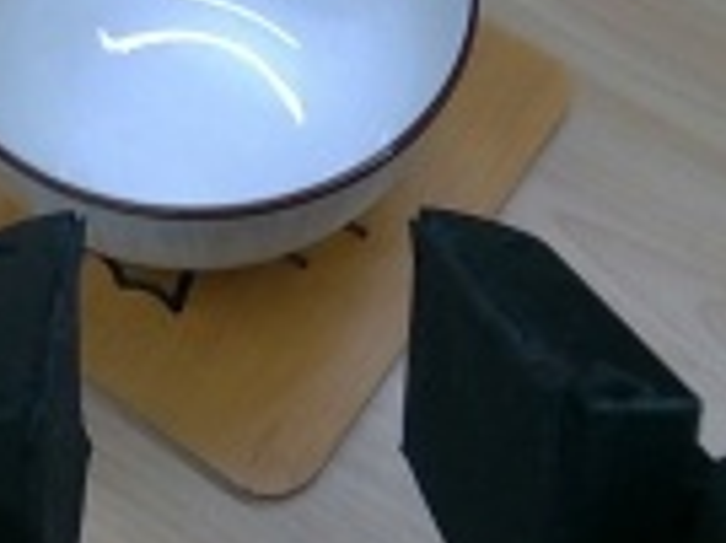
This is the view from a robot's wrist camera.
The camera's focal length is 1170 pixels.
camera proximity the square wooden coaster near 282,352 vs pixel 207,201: pixel 207,201
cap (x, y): can't see any cap
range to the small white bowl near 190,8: 241 millimetres
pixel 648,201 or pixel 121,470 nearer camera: pixel 121,470
